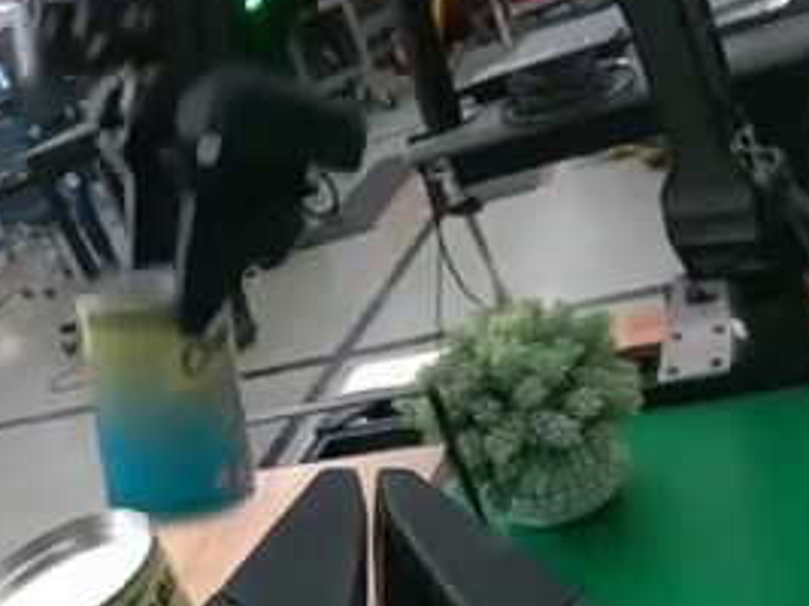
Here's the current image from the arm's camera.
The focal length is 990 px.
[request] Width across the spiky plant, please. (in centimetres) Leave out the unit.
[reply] 10.8
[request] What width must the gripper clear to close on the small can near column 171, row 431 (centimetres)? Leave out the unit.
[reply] 6.0
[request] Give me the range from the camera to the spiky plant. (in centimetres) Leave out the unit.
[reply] 58.7
